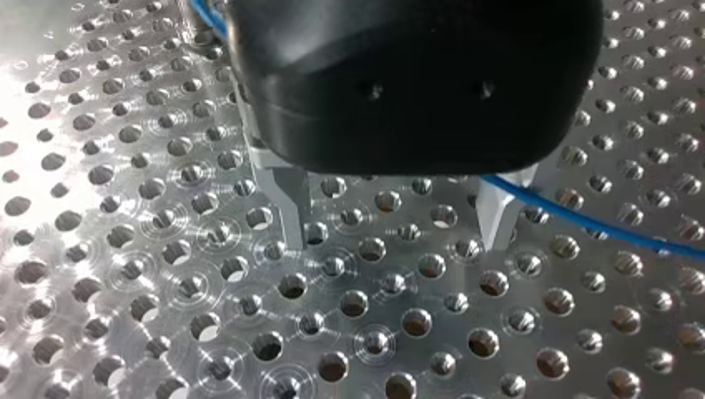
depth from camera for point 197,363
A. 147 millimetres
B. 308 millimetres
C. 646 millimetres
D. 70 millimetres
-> A.
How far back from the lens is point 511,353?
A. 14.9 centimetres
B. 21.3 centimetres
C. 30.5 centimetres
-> A.
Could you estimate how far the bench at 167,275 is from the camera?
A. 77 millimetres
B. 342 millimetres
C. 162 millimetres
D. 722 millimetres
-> C.
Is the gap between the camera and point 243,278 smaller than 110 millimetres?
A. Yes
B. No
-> B.
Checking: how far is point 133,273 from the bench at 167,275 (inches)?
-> 0.4 inches
